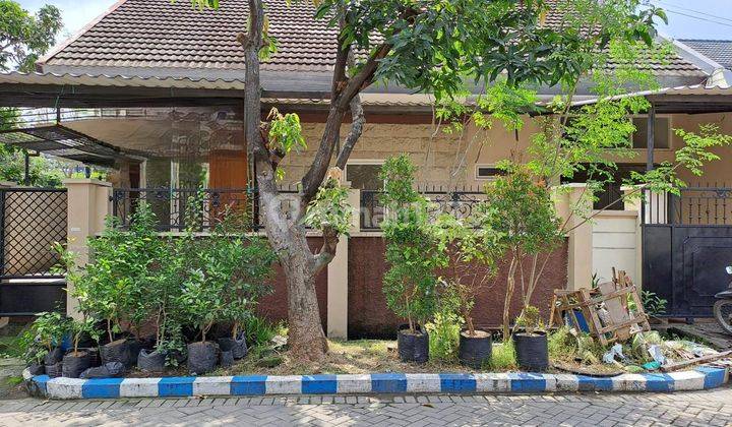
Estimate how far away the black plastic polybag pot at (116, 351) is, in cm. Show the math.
Edge pixels: (100, 352), (128, 352)
True size ≈ 31.0 cm
Size in pixels = 128 − 100 = 28 px
Focal length ≈ 500 px
Depth = focal length × true size ÷ size in pixels = 500 × 31.0 ÷ 28 = 553.6 cm
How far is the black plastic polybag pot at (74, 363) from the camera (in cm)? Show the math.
Edge pixels: (61, 363), (91, 363)
True size ≈ 31.0 cm
Size in pixels = 91 − 61 = 30 px
Depth = focal length × true size ÷ size in pixels = 500 × 31.0 ÷ 30 = 516.7 cm
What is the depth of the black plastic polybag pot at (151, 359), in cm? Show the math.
Edge pixels: (137, 361), (165, 361)
True size ≈ 30.5 cm
Size in pixels = 165 − 137 = 28 px
Depth = focal length × true size ÷ size in pixels = 500 × 30.5 ÷ 28 = 544.6 cm
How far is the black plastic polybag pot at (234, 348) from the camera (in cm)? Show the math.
Edge pixels: (219, 348), (247, 348)
True size ≈ 32.5 cm
Size in pixels = 247 − 219 = 28 px
Depth = focal length × true size ÷ size in pixels = 500 × 32.5 ÷ 28 = 580.4 cm
